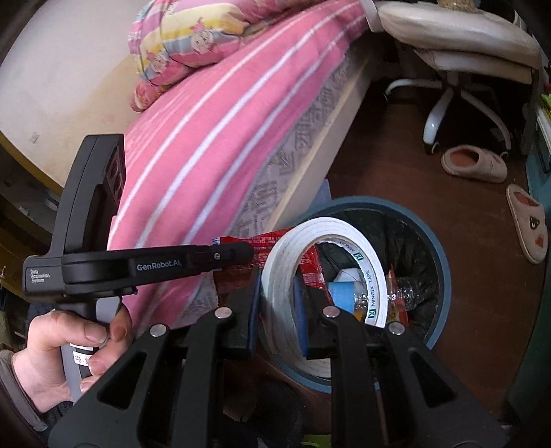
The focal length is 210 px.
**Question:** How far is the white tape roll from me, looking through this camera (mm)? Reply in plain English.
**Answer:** The estimated depth of the white tape roll from the camera is 116 mm.

